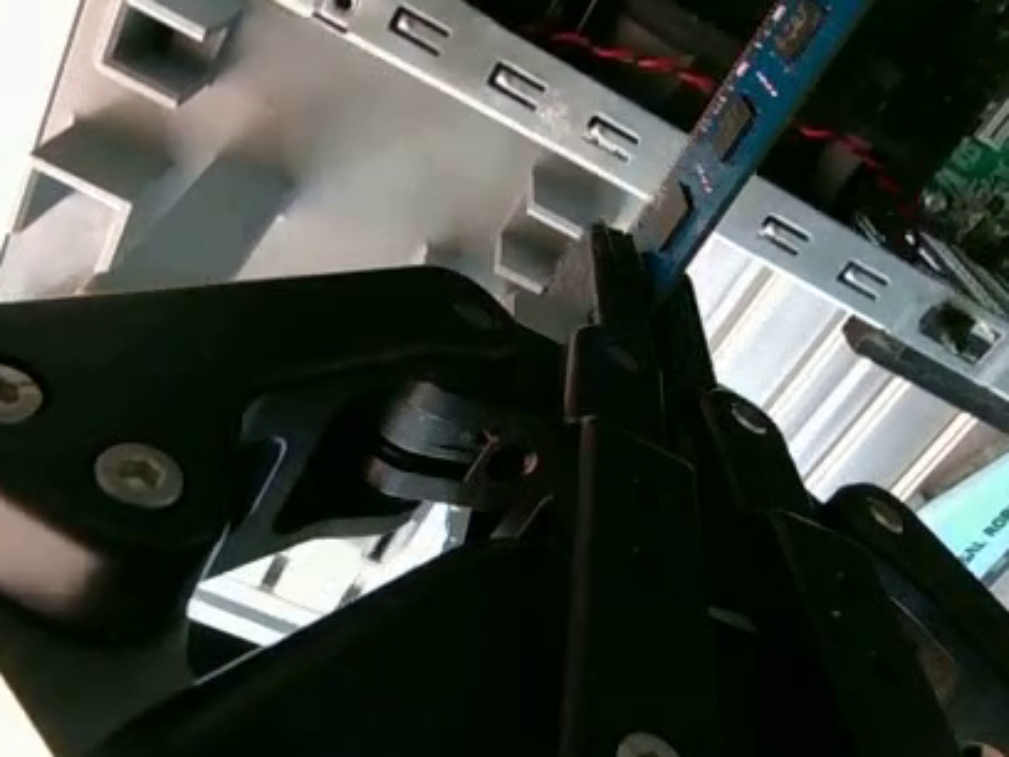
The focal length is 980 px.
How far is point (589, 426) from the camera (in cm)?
10.3
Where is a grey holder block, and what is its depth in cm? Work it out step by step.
Pixel: (166, 40)
Edge pixels: (115, 12), (222, 51)
Apparent size = √((222 − 115)² + (51 − 12)²) = 114 px
True size ≈ 3.8 cm
Distance = focal length × true size ÷ apparent size = 980 × 3.8 ÷ 114 = 32.7 cm
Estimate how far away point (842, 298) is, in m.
0.22
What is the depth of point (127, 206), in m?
0.34
